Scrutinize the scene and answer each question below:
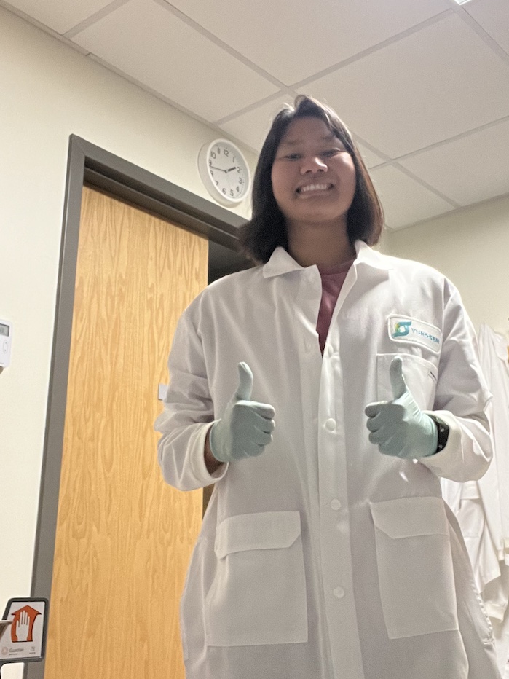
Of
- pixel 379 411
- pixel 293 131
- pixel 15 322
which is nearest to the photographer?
pixel 379 411

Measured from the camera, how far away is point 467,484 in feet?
9.31

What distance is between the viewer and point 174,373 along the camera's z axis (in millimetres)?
1242

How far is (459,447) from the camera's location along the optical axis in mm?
1026

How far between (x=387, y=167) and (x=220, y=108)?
0.74 metres

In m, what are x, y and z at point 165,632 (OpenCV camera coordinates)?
(-0.26, 0.87, 2.35)

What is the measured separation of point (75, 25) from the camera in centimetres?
233

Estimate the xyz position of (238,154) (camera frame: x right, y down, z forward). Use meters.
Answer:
(-0.06, -0.69, 2.93)

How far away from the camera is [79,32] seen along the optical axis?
7.74ft

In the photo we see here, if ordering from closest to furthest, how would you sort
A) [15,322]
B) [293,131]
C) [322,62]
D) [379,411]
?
[379,411]
[293,131]
[15,322]
[322,62]

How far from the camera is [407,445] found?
3.19 ft

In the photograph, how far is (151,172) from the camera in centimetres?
257

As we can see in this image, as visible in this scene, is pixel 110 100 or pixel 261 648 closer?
pixel 261 648

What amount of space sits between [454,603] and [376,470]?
19 centimetres

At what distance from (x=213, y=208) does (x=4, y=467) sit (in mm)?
1184

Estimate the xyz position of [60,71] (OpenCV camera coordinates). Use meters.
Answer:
(-0.58, -0.80, 2.38)

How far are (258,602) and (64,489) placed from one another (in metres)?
1.31

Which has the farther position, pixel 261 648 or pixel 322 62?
pixel 322 62

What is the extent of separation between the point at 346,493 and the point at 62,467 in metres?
1.34

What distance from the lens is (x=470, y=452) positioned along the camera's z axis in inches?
41.2

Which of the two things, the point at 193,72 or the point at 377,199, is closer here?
the point at 377,199

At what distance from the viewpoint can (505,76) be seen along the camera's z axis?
8.28 feet

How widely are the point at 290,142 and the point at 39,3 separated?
1.29 meters
